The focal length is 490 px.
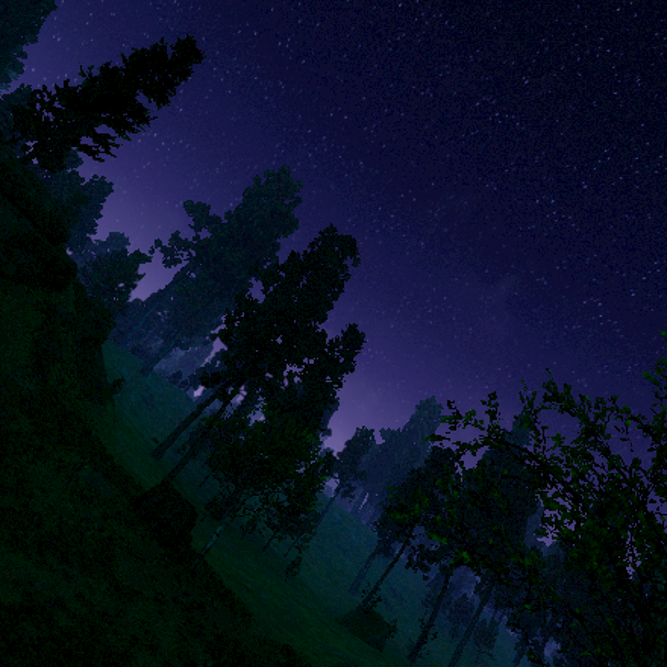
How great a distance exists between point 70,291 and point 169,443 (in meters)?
37.5

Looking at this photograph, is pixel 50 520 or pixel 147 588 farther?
pixel 147 588

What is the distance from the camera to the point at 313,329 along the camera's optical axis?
63.9m

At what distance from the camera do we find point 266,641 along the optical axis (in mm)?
28340

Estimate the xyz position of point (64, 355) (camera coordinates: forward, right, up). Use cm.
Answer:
(3253, -1676, -142)

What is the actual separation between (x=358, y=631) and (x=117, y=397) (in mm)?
49406

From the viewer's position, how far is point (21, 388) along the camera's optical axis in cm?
2563

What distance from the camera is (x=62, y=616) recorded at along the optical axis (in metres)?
15.9

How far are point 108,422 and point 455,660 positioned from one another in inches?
2700

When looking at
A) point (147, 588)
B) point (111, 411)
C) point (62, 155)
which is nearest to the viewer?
point (147, 588)

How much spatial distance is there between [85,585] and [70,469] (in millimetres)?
6790

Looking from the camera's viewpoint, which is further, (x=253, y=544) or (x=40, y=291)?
(x=253, y=544)

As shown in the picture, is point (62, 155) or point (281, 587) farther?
point (62, 155)

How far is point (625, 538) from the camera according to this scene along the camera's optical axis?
15.1m

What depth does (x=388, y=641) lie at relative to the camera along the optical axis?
2902 inches

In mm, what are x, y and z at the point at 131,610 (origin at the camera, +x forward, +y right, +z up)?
(19425, -7595, -10586)

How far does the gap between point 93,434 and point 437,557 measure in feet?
184

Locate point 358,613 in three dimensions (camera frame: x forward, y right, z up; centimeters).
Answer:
(6460, 365, -3729)

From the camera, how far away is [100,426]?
36.9m

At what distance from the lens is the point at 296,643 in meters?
36.8

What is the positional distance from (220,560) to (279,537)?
37993mm

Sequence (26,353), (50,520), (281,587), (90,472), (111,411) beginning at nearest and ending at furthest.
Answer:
(50,520) < (90,472) < (26,353) < (111,411) < (281,587)

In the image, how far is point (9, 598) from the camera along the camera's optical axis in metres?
14.9
